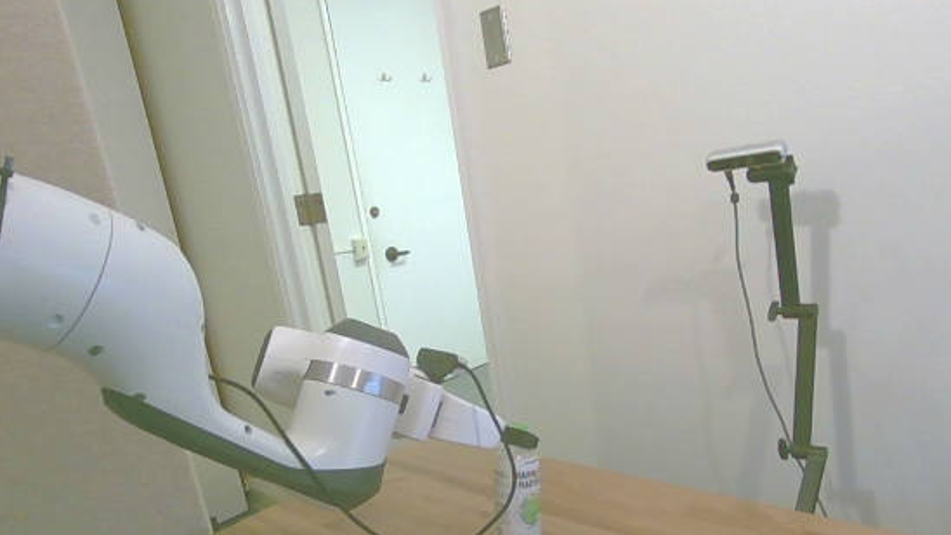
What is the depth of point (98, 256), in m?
0.447
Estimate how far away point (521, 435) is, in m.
0.859
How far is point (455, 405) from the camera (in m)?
0.733
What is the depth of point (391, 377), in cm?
65.3
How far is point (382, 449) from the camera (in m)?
0.653
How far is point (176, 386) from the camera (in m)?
0.508
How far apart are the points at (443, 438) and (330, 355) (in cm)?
15.8
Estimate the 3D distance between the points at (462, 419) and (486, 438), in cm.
3.6
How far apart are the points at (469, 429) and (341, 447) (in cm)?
15.7
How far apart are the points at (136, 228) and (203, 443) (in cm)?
16.9
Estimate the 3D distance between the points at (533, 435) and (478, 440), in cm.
14.4
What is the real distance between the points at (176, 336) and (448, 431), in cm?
30.5
